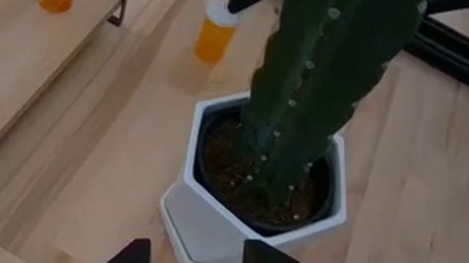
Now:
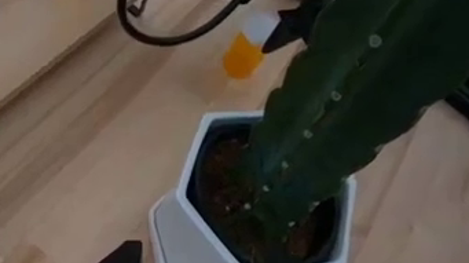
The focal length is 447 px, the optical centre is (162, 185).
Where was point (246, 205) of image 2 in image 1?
[249, 177]
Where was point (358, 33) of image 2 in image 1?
[319, 11]
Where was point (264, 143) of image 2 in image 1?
[255, 120]
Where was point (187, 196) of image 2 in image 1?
[195, 178]
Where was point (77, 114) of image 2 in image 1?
[78, 125]
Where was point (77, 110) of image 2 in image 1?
[78, 121]
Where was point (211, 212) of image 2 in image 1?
[218, 189]
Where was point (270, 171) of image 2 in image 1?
[264, 142]
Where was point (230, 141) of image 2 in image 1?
[223, 124]
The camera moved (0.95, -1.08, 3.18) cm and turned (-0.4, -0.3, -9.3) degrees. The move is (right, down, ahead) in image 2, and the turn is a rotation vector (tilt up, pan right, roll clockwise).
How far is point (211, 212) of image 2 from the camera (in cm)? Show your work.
In image 1: (218, 189)
Lens distortion: small
Without the rotation = (218, 189) rotated by (0.4, 0.3, 9.3) degrees = (219, 195)
Disparity in y = 195 - 212 = -17 px
Pixels from centre = 195 - 185 = 10 px
Depth = (focal length × move down - pixels from centre × move ahead) / disparity = (447 × (-1.08) - 10 × 3.18) / (-17) = (-482.76 - 31.8) / (-17) = -514.56 / (-17) = 30.3 cm
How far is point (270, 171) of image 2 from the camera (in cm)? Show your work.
In image 1: (264, 142)
Lens distortion: small
Without the rotation = (264, 142) rotated by (0.4, 0.3, 9.3) degrees = (272, 156)
Disparity in y = 156 - 171 = -15 px
Pixels from centre = 156 - 185 = -29 px
Depth = (focal length × move down - pixels from centre × move ahead) / disparity = (447 × (-1.08) - (-29) × 3.18) / (-15) = (-482.76 - (-92.22)) / (-15) = -390.54 / (-15) = 26.0 cm
